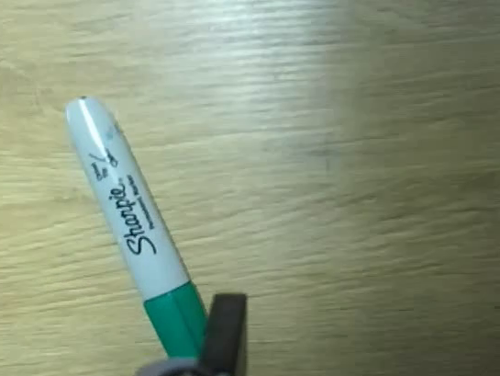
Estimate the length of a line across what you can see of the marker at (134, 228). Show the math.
True size ≈ 2.2 cm
Edge pixels: (114, 237), (161, 217)
Apparent size = √((161 - 114)² + (237 - 217)²) = 51 px
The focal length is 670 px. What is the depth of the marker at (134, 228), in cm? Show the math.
Depth = focal length · true size / apparent size = 670 · 2.2 / 51 = 28.9 cm
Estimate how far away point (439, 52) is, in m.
0.288
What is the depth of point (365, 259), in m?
0.300
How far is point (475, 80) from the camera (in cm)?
28.9
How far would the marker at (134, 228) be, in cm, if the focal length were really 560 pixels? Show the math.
Depth = focal length · true size / apparent size = 560 · 2.2 / 51 = 24.2 cm
